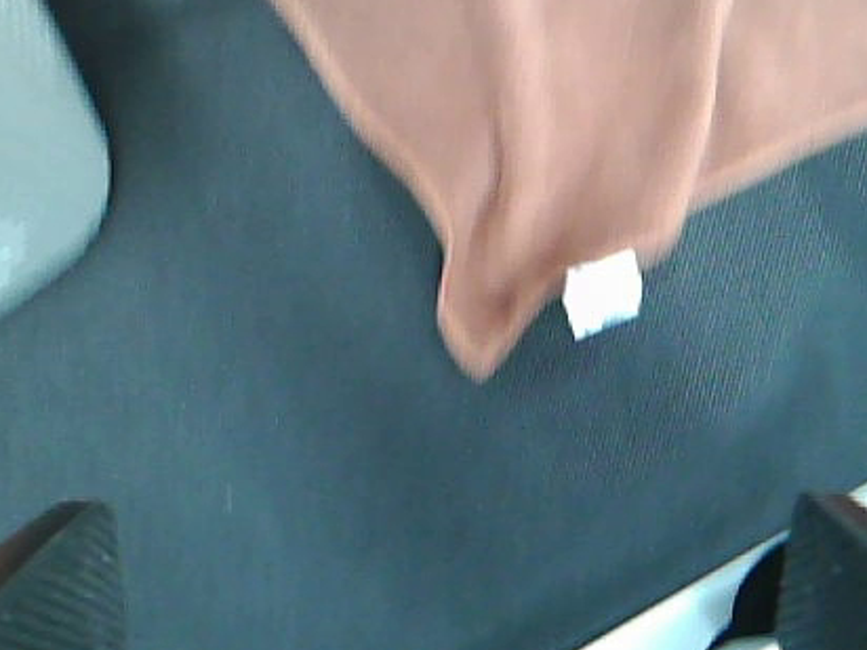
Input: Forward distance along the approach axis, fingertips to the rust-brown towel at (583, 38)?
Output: 0.316 m or so.
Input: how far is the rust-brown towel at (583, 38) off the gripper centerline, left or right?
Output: Probably 0.057 m right.
